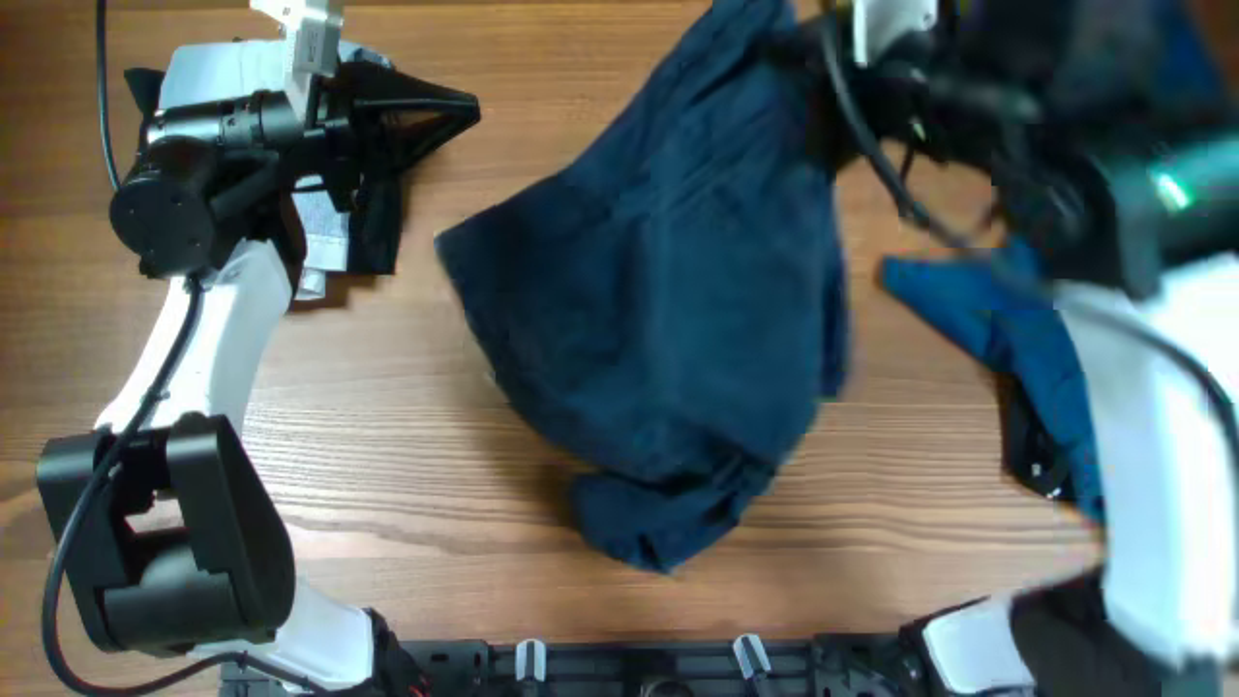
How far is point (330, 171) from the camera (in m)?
0.551
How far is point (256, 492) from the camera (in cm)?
46.6
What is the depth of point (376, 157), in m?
0.581
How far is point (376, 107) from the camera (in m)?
0.555
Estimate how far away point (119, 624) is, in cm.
45.0
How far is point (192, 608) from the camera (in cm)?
45.1
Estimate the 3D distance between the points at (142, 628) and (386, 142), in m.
0.322
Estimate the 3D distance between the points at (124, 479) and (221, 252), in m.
0.146
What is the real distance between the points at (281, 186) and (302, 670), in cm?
33.0
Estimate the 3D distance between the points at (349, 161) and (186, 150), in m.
0.105
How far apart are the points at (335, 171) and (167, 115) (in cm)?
11.2
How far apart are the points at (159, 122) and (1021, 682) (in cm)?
65.0
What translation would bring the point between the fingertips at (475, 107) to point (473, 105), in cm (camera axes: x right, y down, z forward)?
0.0, 0.0, -0.5
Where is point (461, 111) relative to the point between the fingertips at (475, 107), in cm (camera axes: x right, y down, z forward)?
-0.8, 0.4, -0.5
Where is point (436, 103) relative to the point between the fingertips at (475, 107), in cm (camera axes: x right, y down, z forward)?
-2.3, 0.2, -1.6
